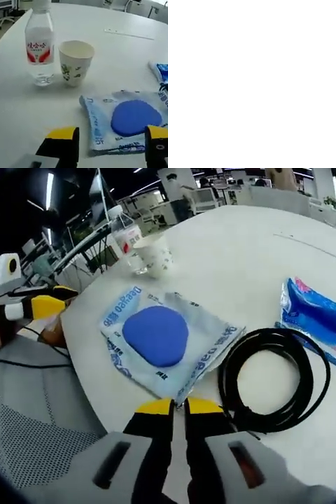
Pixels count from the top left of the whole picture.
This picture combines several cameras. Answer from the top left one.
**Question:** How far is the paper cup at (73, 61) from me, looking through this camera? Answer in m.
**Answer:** Roughly 0.231m

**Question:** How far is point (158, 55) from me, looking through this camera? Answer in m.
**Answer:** Roughly 0.462m

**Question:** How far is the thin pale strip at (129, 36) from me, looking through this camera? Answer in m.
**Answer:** Roughly 0.560m

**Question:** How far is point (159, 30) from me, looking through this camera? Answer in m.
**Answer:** Roughly 0.792m

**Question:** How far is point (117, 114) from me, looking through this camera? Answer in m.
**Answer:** Roughly 0.228m

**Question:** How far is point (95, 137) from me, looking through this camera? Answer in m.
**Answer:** Roughly 0.192m

